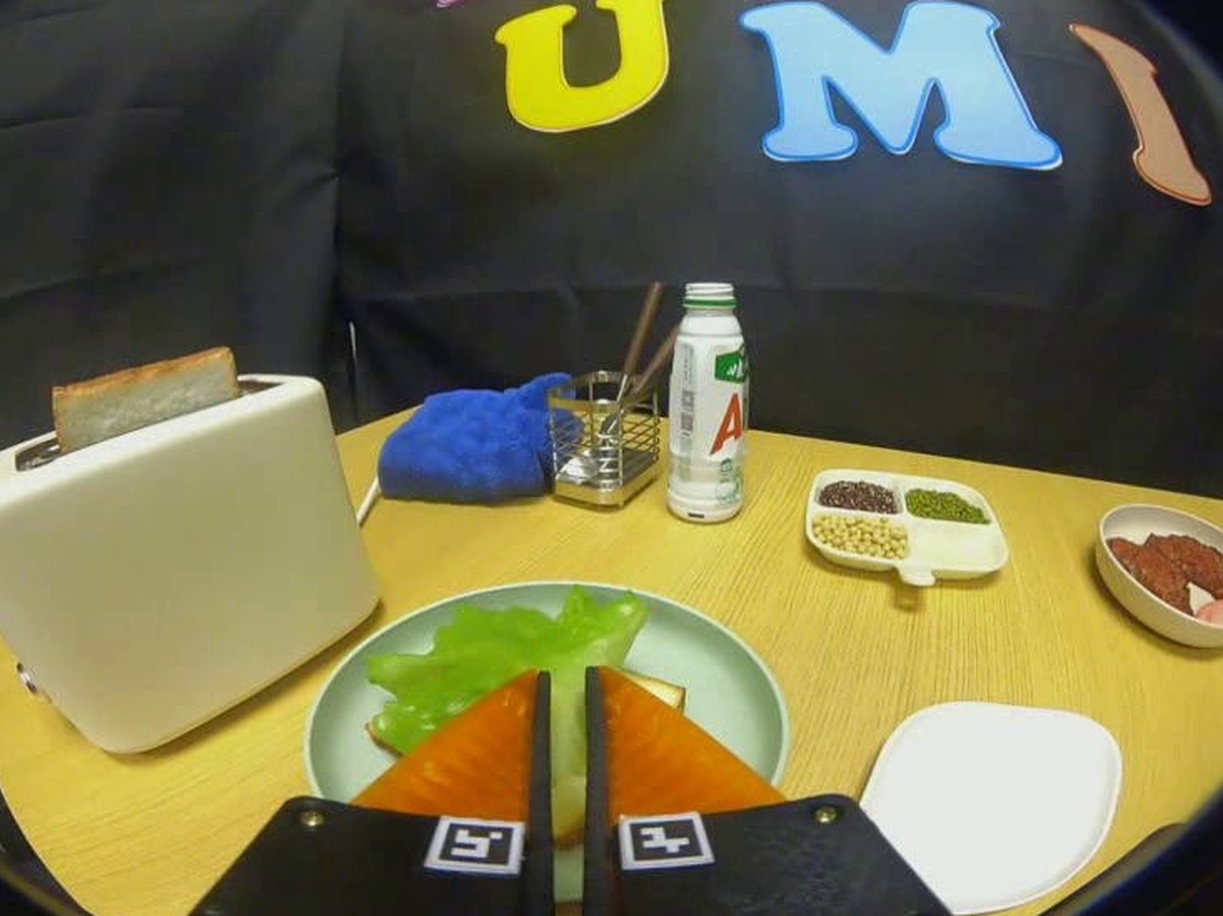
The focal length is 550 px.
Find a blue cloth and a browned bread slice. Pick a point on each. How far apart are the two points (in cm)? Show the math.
Blue cloth: at (474, 442), depth: about 47.2 cm
Browned bread slice: at (144, 396), depth: about 21.4 cm
Gap across the image: about 13.5 cm
Depth gap = 47.2 - 21.4 = 25.8 cm
Distance = sqrt(gap across the image^2 + depth gap^2) = sqrt(13.5^2 + 25.8^2) = 29.1 cm
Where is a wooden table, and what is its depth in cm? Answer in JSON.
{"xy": [991, 639], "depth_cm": 23.9}
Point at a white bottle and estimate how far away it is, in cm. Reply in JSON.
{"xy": [709, 406], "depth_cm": 39.0}
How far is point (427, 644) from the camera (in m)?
0.266
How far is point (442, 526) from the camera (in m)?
0.447
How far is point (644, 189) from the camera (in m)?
0.619
